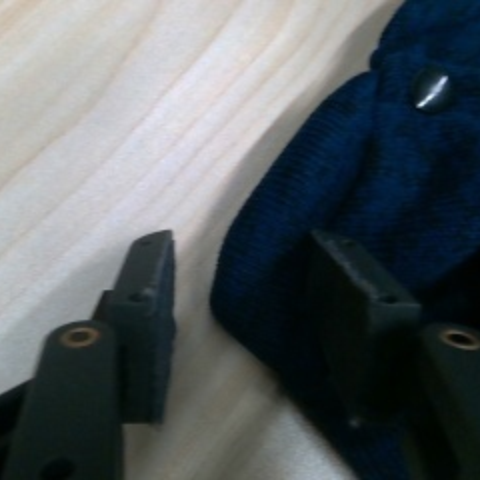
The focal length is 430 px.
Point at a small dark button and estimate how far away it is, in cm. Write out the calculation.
Position in the image: (433, 89)
Endpoints: (432, 69), (432, 113)
Size in pixels = 113 − 69 = 44 px
Real size ≈ 1.0 cm
Depth = focal length × real size / size in pixels = 430 × 1.0 / 44 = 9.8 cm
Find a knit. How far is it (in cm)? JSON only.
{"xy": [421, 189], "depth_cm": 9.2}
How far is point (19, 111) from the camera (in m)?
0.122
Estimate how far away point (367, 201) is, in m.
0.092
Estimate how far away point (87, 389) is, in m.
0.057
